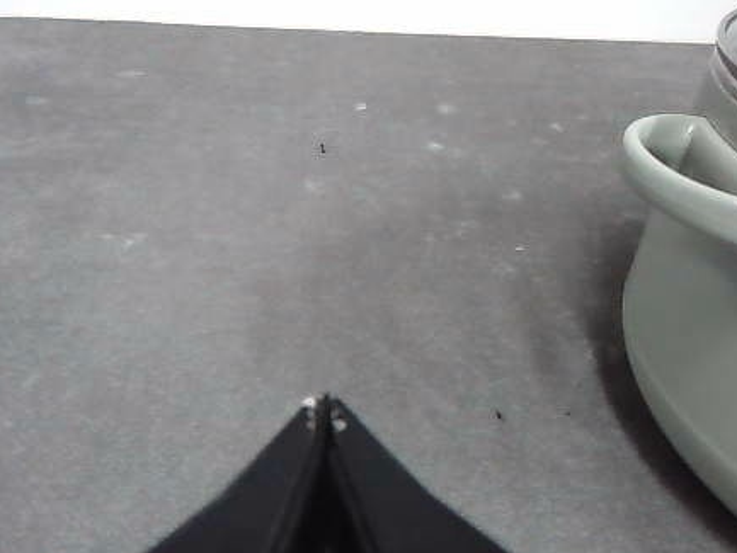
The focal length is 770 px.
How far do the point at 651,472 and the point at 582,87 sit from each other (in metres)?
0.425

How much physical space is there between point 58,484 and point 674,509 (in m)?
0.216

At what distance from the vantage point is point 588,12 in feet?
2.496

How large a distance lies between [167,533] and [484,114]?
1.381ft

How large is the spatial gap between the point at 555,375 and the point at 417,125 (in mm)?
277

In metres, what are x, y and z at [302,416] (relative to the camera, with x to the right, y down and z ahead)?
(-0.011, 0.022, 0.122)

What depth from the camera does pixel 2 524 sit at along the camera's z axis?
25.1 centimetres

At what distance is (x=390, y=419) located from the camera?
0.307m

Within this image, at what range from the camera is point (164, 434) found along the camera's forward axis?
0.951ft

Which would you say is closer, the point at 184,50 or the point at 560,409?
the point at 560,409

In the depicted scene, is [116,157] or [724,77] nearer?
[724,77]

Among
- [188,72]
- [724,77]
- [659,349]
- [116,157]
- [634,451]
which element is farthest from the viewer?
[188,72]

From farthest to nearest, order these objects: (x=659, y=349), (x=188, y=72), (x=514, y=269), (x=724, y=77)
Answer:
(x=188, y=72)
(x=514, y=269)
(x=659, y=349)
(x=724, y=77)

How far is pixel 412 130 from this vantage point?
1.816 ft

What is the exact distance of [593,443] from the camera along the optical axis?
0.304 m

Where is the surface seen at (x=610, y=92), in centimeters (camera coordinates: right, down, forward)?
(19.6, -15.0, 64.2)

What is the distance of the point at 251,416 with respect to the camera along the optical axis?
0.302 meters

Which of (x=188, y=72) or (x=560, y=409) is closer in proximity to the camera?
(x=560, y=409)

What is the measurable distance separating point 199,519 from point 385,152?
44.6cm

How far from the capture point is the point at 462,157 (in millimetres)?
519

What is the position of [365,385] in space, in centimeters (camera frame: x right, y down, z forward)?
(-0.1, 4.5, 32.2)

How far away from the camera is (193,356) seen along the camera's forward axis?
330 mm

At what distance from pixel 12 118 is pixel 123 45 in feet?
0.592
